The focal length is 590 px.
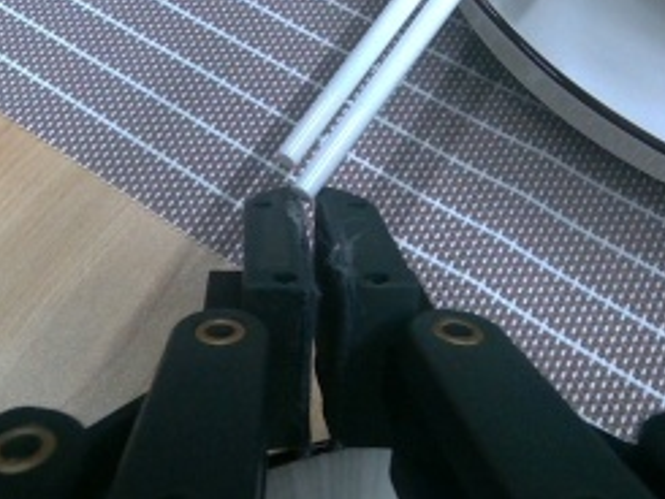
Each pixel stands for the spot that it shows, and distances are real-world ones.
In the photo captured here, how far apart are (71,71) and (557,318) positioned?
0.13m

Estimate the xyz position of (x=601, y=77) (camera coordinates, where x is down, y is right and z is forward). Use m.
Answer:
(-0.041, 0.062, 0.146)

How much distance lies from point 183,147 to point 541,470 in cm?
10.8

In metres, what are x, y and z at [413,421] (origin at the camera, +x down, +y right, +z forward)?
(0.021, 0.010, 0.075)

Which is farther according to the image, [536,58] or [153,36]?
[153,36]

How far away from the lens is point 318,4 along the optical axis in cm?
15.8

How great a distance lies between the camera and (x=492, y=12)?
0.12 m

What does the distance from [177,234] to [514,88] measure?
9.1cm

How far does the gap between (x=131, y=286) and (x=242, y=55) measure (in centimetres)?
6.7

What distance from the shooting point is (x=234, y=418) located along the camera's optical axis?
0.06 m

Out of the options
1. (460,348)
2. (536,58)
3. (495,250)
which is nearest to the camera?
(460,348)

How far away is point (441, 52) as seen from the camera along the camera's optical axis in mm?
156

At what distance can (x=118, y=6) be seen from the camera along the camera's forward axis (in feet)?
0.50

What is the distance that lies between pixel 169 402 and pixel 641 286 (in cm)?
11.5

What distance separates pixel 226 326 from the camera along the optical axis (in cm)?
7.5

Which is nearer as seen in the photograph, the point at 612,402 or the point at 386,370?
the point at 386,370

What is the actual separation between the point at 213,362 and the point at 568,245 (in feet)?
0.33

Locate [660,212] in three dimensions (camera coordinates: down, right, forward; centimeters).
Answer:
(-0.9, 7.4, 14.6)

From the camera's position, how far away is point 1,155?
13.3 cm

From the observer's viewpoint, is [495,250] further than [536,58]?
Yes

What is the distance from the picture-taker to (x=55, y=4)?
0.15m

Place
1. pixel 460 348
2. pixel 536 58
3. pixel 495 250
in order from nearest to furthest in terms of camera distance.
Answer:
pixel 460 348
pixel 536 58
pixel 495 250

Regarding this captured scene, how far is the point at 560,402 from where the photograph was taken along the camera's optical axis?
0.212 ft
